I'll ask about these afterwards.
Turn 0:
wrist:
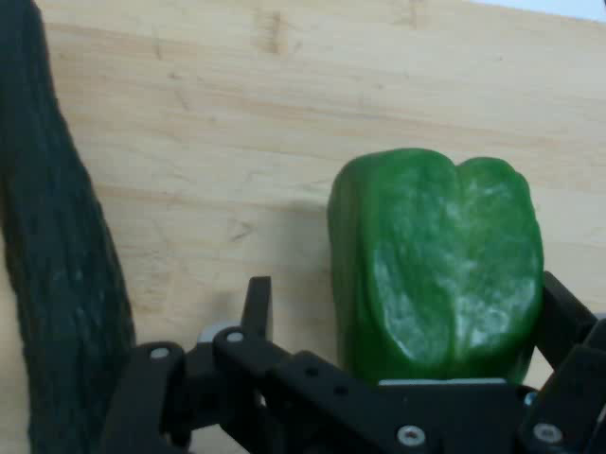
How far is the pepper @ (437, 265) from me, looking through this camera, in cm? 15.9 cm.
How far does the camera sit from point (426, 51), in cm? 26.5 cm.
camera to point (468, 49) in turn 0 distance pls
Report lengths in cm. 26.8 cm.
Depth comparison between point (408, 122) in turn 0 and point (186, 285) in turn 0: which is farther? Point (408, 122) in turn 0.
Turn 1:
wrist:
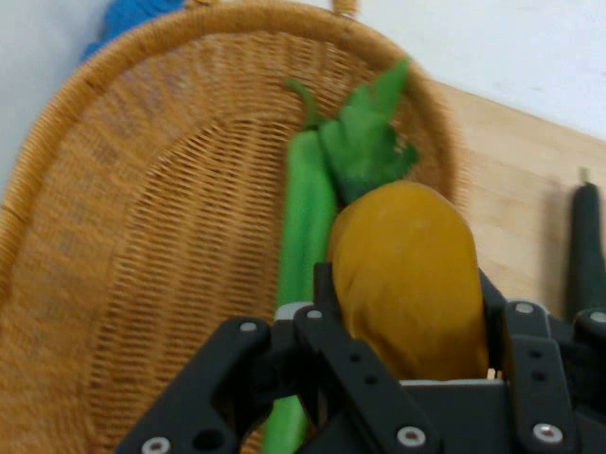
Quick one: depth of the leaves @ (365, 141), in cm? 36.2 cm.
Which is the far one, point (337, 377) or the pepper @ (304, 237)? The pepper @ (304, 237).
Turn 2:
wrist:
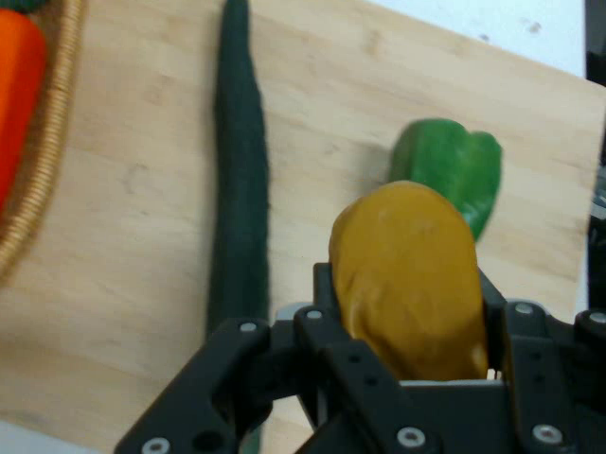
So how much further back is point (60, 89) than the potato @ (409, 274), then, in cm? 19.2 cm.
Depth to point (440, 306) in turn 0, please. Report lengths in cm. 15.5 cm.
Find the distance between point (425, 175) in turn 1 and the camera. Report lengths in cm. 36.3 cm.
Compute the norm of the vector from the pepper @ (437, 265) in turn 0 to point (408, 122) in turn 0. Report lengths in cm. 10.9 cm.
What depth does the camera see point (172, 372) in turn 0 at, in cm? 12.3 cm.
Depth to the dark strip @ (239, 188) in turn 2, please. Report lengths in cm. 34.8 cm.
